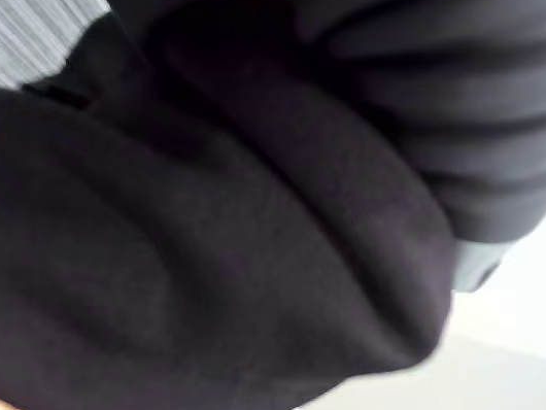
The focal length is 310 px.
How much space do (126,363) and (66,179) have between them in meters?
0.040

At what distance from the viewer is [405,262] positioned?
2.44 inches

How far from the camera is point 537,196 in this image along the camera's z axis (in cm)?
6.5

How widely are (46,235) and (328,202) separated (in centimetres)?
5.6

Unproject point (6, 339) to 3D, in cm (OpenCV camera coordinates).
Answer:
(-5.4, 2.7, 6.6)

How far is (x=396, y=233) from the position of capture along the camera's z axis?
0.061 m

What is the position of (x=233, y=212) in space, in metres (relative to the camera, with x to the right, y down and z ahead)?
(-0.008, 0.002, 0.063)

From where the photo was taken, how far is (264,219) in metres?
0.064

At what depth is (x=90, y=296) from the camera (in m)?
0.063

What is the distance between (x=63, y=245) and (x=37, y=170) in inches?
0.71

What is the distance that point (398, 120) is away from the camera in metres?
0.061

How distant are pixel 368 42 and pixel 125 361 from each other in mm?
78

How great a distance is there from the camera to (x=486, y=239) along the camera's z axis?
0.073 metres

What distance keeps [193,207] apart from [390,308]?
46mm

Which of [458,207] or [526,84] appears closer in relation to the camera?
[526,84]

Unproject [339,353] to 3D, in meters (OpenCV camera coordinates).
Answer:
(0.014, 0.031, 0.063)

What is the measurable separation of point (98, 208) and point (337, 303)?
52 millimetres

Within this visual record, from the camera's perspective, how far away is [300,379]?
0.067 metres

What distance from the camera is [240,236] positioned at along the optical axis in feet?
0.205
